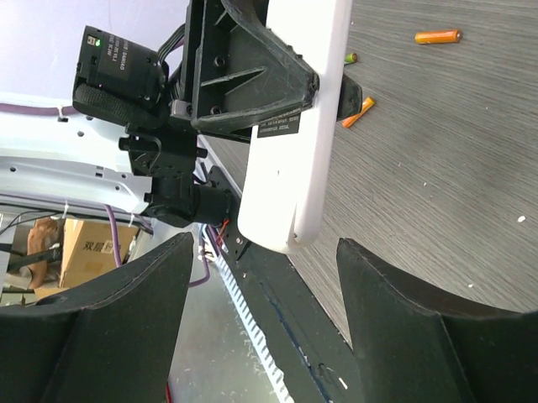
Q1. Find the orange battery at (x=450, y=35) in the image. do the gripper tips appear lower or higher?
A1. Lower.

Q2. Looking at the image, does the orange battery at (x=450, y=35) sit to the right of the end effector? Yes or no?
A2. Yes.

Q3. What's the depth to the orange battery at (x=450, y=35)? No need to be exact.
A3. About 29 cm.

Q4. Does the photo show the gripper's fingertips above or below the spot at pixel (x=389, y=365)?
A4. Above.

